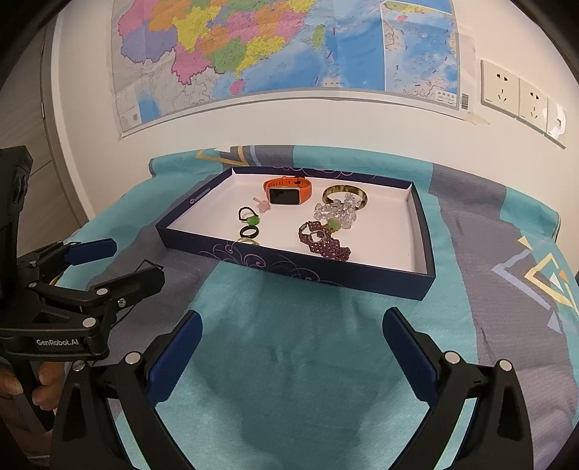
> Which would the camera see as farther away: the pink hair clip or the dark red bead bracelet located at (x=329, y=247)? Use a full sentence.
Comparing the pink hair clip with the dark red bead bracelet located at (x=329, y=247), the object at greater depth is the pink hair clip.
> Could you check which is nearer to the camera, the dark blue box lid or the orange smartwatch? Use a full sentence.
Out of the dark blue box lid and the orange smartwatch, closest to the camera is the dark blue box lid.
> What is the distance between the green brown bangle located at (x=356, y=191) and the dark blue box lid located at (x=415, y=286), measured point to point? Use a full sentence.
The green brown bangle located at (x=356, y=191) and the dark blue box lid located at (x=415, y=286) sit about 188 millimeters from each other.
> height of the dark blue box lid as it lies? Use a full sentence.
The dark blue box lid rises 27 millimeters from the tabletop.
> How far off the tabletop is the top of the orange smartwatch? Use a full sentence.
Measured up from the tabletop, the highest point of the orange smartwatch is at 26 millimeters.
